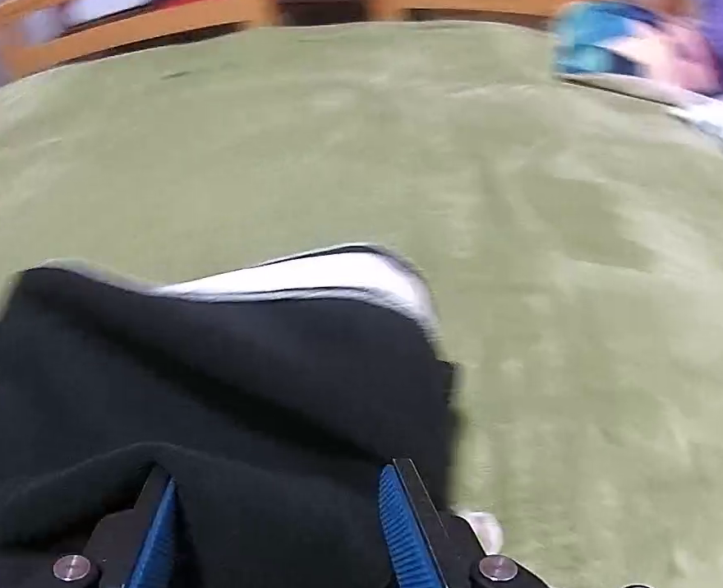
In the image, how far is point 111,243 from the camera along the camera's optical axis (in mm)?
456

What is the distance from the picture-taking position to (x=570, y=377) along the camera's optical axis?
311 millimetres

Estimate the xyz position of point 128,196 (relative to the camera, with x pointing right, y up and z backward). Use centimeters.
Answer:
(-26.0, 11.5, -52.5)

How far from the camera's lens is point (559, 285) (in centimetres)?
37.7

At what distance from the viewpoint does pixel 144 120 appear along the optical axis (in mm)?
698

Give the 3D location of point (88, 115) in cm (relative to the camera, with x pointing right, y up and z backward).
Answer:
(-46.7, 33.0, -76.4)

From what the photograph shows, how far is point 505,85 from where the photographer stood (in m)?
0.709

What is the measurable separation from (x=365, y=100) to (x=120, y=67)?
0.615 metres

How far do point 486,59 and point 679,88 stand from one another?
34.1 cm

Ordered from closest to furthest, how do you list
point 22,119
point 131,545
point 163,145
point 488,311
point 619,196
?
point 131,545
point 488,311
point 619,196
point 163,145
point 22,119

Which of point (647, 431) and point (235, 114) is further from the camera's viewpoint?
point (235, 114)

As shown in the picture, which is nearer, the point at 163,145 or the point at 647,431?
the point at 647,431

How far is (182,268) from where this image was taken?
0.418m

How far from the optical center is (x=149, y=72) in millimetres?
870

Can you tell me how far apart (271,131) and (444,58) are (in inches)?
14.56

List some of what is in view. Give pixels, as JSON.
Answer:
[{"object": "black pants", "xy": [240, 441]}]

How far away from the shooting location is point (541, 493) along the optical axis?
9.98 inches

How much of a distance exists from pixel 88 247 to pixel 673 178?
65.9 cm
